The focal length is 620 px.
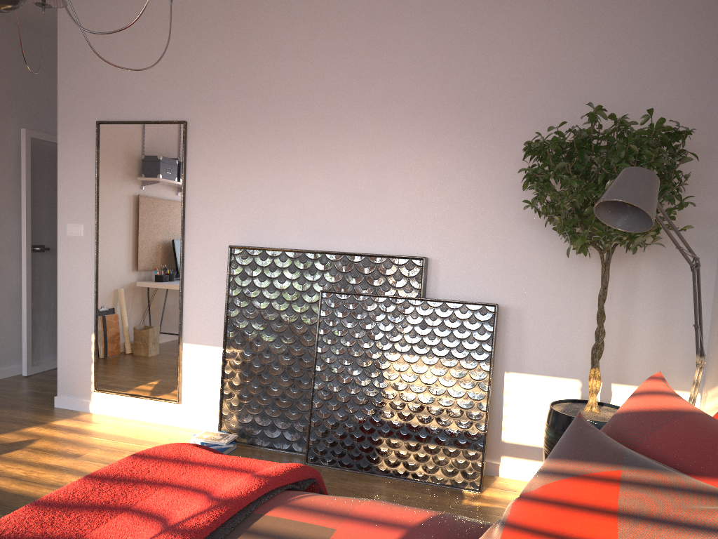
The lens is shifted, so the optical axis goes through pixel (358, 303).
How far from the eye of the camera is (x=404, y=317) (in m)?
3.50

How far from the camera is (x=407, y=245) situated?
3641 mm

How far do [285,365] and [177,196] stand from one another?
1.32 meters

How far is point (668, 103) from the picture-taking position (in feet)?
10.4

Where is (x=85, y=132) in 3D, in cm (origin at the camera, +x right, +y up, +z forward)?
(-186, 116, 422)

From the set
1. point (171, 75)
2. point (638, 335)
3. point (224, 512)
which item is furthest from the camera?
point (171, 75)

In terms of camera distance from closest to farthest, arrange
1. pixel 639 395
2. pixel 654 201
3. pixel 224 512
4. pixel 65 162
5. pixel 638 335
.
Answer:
pixel 224 512
pixel 639 395
pixel 654 201
pixel 638 335
pixel 65 162

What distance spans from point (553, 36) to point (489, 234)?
43.2 inches

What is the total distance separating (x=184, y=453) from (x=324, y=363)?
5.43ft

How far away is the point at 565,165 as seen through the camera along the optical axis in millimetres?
2980

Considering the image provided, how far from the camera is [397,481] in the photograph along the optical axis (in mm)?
3439

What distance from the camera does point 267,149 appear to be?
12.6 ft

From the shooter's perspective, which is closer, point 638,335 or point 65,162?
point 638,335

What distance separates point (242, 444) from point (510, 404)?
1.66 meters

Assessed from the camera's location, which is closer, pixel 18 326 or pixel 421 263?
pixel 421 263

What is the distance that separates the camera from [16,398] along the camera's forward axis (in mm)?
4658

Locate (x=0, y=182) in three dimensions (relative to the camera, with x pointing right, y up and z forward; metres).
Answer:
(-2.92, 0.98, 5.05)

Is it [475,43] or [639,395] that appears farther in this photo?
[475,43]

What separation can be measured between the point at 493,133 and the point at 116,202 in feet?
8.22

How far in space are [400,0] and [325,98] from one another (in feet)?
2.25

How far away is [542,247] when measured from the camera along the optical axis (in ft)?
11.2

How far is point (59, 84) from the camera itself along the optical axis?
167 inches

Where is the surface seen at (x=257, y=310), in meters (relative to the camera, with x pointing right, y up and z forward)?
(-0.63, -0.04, 3.84)
